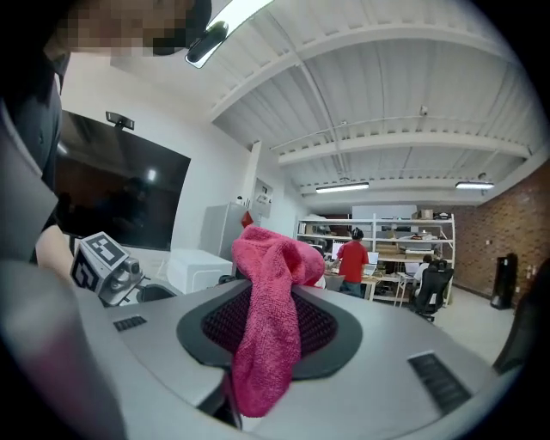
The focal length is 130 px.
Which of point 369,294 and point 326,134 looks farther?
point 369,294

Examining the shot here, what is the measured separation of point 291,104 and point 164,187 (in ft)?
5.823

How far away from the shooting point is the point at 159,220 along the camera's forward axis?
0.703 meters

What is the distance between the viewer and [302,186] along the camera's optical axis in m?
3.806

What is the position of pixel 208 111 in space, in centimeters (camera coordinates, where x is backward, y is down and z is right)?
(-152.2, -161.5, -95.1)

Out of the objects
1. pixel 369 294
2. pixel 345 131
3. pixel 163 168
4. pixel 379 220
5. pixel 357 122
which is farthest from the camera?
pixel 379 220

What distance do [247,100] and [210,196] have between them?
1435 millimetres

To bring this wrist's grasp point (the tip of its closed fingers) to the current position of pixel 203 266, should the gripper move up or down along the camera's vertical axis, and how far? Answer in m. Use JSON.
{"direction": "down", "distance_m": 0.215}

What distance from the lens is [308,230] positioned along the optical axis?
11.097 feet

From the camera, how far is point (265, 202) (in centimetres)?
221.6

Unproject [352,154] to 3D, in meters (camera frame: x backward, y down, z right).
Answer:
(-2.085, -1.208, 1.553)

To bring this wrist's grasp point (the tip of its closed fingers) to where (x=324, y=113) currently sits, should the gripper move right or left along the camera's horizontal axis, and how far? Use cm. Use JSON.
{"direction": "right", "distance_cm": 62.7}

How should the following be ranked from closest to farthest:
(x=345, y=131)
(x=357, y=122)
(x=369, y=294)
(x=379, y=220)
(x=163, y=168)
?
1. (x=163, y=168)
2. (x=357, y=122)
3. (x=345, y=131)
4. (x=369, y=294)
5. (x=379, y=220)

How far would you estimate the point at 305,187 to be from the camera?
3764 millimetres

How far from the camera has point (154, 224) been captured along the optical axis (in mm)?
678

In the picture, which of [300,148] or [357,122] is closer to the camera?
[357,122]

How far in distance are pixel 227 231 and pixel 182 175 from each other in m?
0.661

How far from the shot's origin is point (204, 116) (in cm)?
149.6

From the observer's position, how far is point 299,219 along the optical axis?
3557 millimetres

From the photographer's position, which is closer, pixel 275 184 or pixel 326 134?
pixel 326 134

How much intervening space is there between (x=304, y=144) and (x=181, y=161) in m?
2.038

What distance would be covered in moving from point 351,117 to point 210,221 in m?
2.327

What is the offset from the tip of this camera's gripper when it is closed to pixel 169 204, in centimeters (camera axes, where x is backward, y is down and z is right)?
(-64.7, -14.6, -68.7)

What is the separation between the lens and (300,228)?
3.518m

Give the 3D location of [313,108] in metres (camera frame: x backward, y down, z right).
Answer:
(-1.389, -1.462, 0.564)

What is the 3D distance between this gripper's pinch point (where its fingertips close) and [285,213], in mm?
3066

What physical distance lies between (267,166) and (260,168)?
7.89 inches
